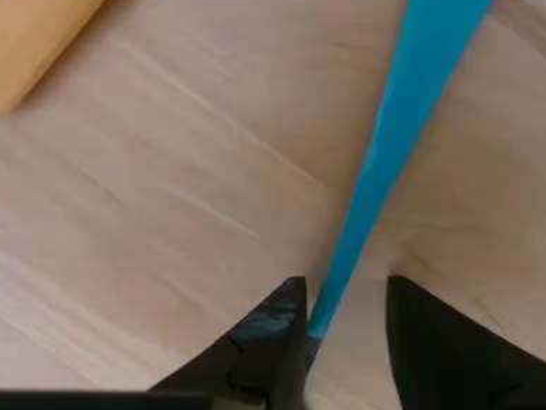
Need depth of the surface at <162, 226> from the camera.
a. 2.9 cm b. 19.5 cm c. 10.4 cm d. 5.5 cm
c

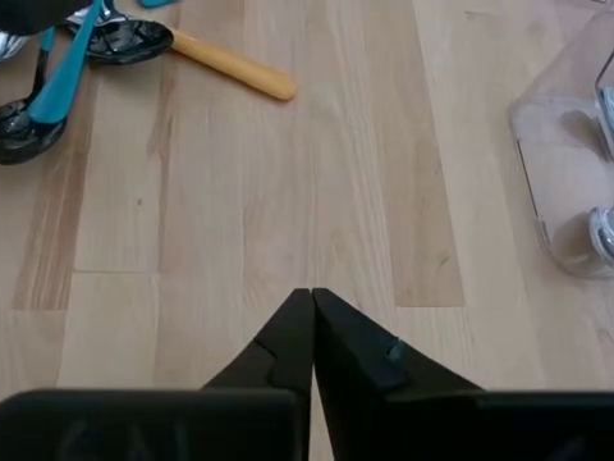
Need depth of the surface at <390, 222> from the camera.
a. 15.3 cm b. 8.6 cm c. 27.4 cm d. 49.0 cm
c

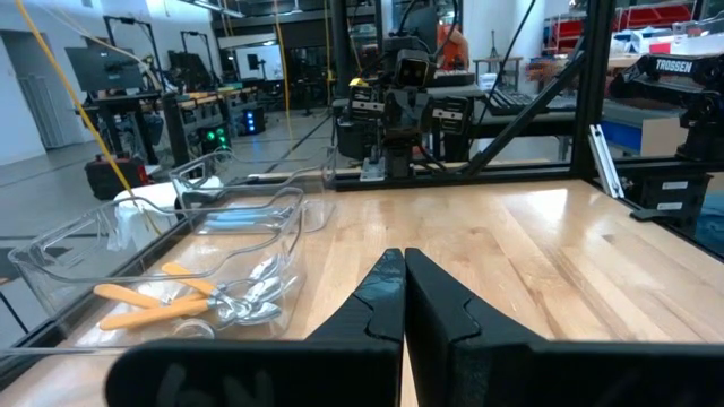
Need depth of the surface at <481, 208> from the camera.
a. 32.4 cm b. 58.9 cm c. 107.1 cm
b

